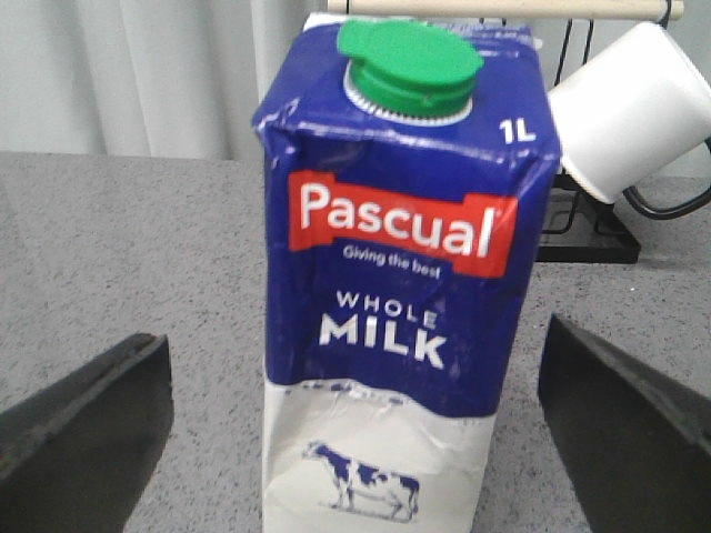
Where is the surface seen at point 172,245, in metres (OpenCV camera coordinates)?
(-0.148, 0.003, 0.439)

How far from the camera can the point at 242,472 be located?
26.6 centimetres

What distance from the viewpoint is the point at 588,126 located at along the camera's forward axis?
1.161 feet

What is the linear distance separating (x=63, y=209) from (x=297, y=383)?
41.3 cm

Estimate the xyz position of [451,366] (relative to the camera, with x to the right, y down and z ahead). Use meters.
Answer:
(0.026, 0.034, 0.148)

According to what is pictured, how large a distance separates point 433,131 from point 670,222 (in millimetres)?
442

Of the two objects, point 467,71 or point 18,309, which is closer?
point 467,71

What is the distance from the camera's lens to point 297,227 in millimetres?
136

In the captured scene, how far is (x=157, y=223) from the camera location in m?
0.47

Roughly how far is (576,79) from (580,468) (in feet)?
1.11

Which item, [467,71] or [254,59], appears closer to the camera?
[467,71]

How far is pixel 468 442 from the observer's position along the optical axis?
6.30 inches

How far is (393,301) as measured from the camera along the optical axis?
14.5 centimetres

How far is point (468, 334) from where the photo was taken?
14.2 cm

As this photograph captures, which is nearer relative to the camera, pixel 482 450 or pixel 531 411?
pixel 482 450

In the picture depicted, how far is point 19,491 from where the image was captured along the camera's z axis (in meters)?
0.06

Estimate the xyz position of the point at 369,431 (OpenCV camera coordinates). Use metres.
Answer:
(0.004, 0.058, 0.167)

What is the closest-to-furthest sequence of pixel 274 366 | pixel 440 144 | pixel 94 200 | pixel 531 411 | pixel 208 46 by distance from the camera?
pixel 440 144 → pixel 274 366 → pixel 531 411 → pixel 94 200 → pixel 208 46

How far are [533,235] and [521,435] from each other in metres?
0.19

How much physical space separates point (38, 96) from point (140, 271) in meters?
0.28

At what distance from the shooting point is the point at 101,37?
1.747ft

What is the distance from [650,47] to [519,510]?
276 mm

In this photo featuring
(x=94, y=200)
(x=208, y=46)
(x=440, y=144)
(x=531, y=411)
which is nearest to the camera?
(x=440, y=144)
